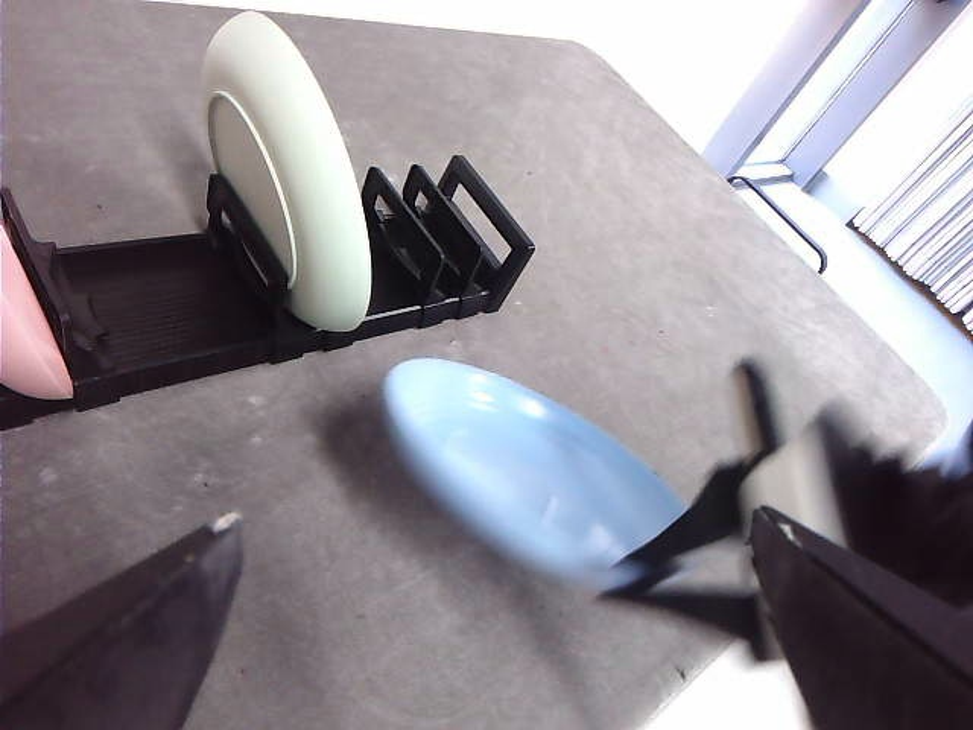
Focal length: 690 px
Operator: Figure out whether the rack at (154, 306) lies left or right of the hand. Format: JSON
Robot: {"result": "left"}
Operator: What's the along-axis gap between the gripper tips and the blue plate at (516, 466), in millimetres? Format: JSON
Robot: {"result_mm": 286}
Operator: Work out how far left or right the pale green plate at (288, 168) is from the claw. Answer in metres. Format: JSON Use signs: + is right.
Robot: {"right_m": -0.112}
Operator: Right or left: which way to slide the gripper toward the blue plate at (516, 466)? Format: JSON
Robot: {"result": "right"}
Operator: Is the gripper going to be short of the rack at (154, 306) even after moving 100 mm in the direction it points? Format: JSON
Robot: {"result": true}
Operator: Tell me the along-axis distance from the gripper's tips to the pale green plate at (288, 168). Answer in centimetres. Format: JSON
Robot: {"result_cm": 27.3}
